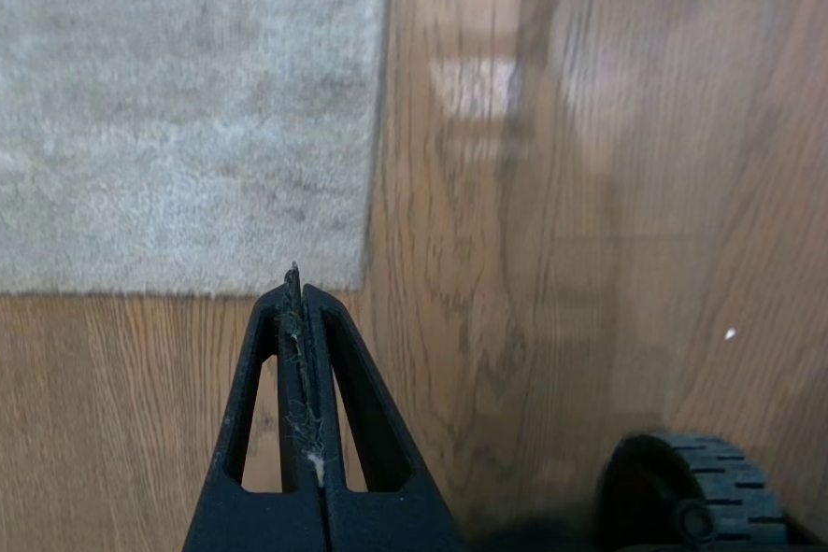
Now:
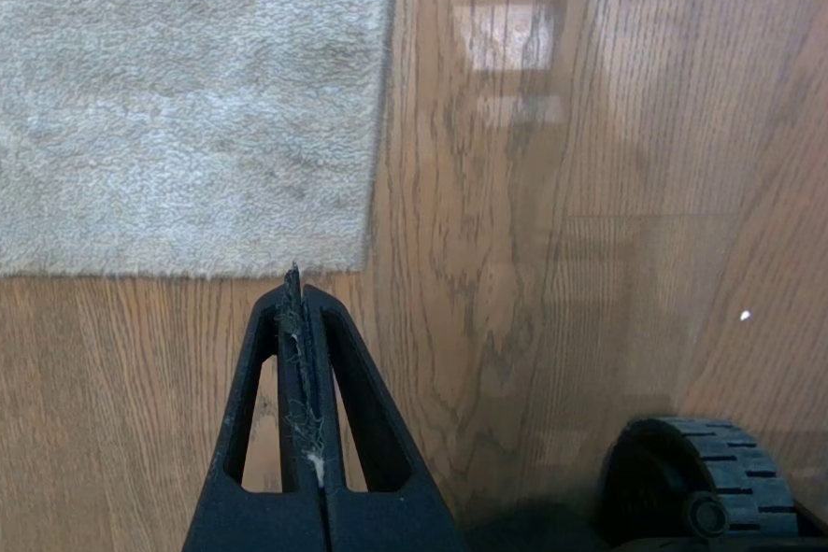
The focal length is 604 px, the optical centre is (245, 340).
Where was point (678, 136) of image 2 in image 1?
[658, 163]
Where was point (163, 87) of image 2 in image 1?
[172, 116]
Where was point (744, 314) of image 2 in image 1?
[729, 332]
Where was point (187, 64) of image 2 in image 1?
[195, 95]
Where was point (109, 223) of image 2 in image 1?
[119, 243]
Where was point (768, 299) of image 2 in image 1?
[752, 318]
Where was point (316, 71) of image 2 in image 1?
[315, 101]
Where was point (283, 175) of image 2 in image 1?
[285, 197]
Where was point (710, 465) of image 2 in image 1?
[699, 477]
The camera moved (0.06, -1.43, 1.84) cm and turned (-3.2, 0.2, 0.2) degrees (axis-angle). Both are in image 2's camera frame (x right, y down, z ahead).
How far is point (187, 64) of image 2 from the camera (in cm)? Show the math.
Match in image 1: (195, 95)
Lens distortion: small
Without the rotation = (195, 95) rotated by (3.2, -0.2, -0.2) degrees = (191, 55)
Shift in y = 55 - 64 = -9 px, too small to triangulate
Estimated depth: about 41.1 cm
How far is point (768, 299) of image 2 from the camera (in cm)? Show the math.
Match in image 1: (752, 318)
Lens distortion: too large to triangulate
Estimated depth: about 48.0 cm
